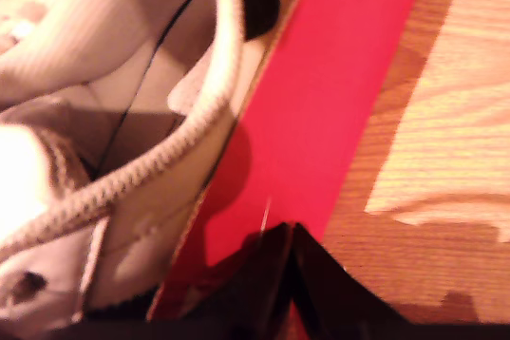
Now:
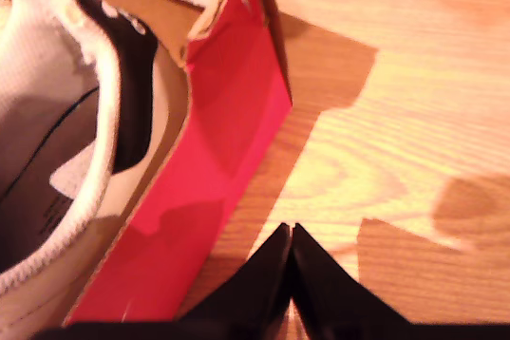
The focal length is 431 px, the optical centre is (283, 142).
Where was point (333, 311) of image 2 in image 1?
on the gripper
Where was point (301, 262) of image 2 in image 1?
on the gripper
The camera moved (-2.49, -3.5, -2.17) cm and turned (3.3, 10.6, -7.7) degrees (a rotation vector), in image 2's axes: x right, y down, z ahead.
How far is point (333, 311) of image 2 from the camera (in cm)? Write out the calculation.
Match in image 1: it moves with the camera, so can't triangulate
Depth by eye ~ 8.1 cm
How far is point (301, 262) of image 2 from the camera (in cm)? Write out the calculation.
Match in image 1: it moves with the camera, so can't triangulate
Depth by eye ~ 10.3 cm
